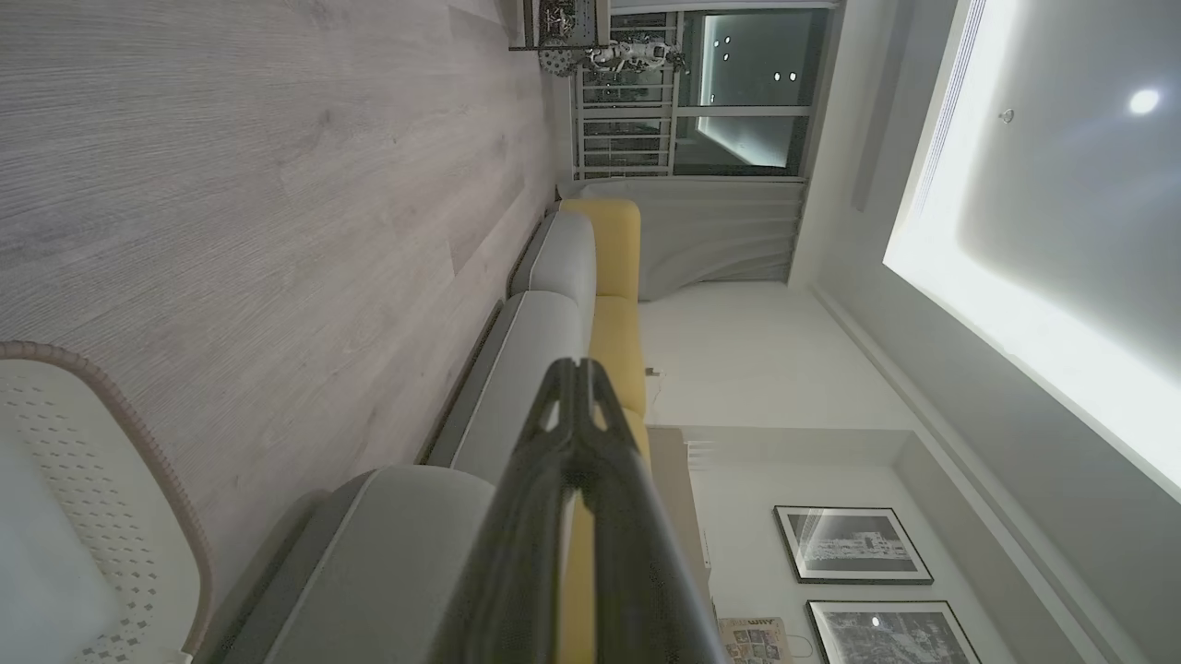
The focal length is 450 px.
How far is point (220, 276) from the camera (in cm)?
56.5
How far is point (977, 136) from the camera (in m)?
2.66
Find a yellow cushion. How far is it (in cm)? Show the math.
Position in the image: (613, 213)
Opposite edges: (600, 199), (600, 294)
Size in the image = 294 - 199 = 95 px
Real size ≈ 64.2 cm
Distance from the camera = focal length * real size / size in the image = 450 * 64.2 / 95 = 304.1 cm
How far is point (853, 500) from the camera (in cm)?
243.3
